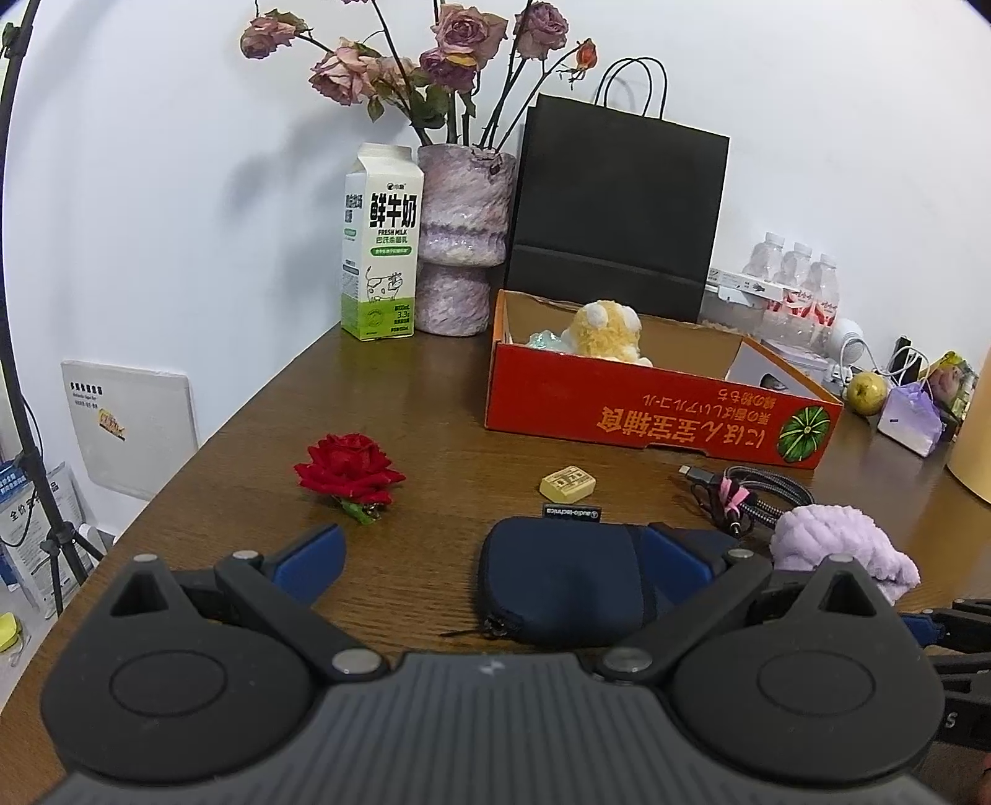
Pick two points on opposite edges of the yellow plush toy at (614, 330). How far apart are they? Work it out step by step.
True size ≈ 6.3 cm
Opposite edges: (569, 324), (641, 335)
Size in the image = √((641 - 569)² + (335 - 324)²) = 73 px
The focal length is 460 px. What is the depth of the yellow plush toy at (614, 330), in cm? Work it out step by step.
Distance = focal length × true size / size in the image = 460 × 6.3 / 73 = 39.7 cm
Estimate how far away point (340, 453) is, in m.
0.24
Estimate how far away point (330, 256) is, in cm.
63.8
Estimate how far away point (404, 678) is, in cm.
5.5
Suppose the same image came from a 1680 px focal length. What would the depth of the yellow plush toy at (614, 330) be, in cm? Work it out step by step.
Distance = focal length × true size / size in the image = 1680 × 6.3 / 73 = 145.0 cm
